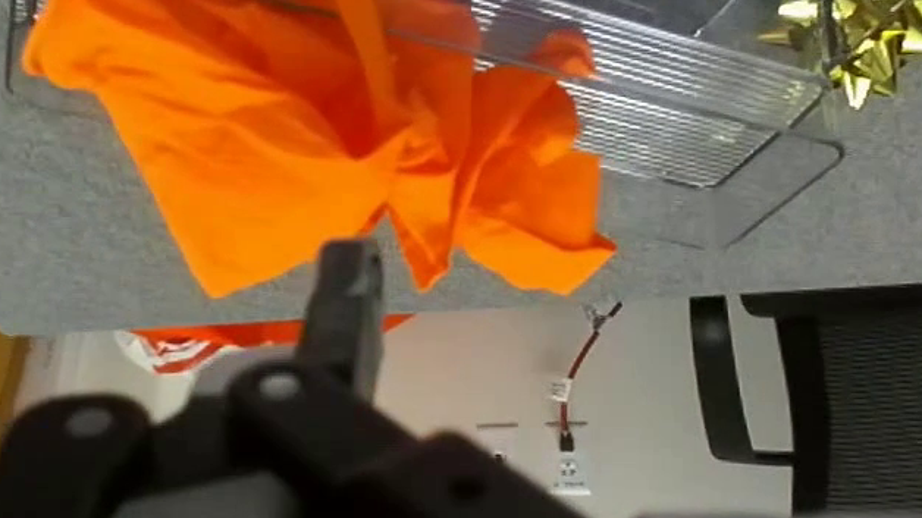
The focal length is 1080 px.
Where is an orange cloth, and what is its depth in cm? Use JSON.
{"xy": [304, 123], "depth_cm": 29.9}
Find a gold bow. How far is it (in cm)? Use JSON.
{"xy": [886, 6], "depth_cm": 40.4}
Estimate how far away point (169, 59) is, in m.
0.298
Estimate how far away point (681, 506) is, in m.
1.855
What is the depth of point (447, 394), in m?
2.023
